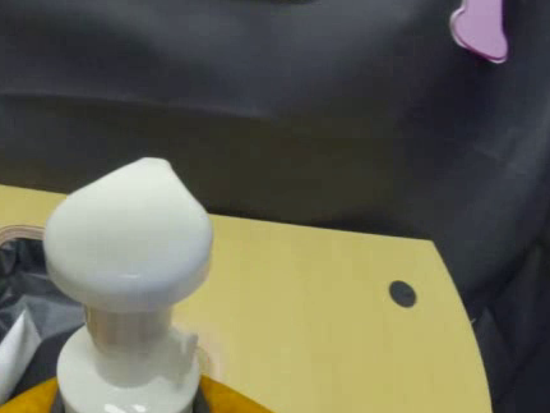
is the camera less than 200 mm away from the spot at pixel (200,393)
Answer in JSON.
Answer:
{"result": true}
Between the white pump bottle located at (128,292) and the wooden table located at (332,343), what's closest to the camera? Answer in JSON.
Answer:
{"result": "white pump bottle"}
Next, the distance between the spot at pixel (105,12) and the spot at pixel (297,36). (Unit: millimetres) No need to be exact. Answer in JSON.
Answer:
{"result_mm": 272}
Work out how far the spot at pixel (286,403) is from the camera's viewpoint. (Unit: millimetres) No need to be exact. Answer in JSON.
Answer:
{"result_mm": 399}
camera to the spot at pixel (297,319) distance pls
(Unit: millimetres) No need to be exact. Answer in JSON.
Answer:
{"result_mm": 510}
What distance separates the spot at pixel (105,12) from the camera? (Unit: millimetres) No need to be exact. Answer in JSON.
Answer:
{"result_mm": 495}
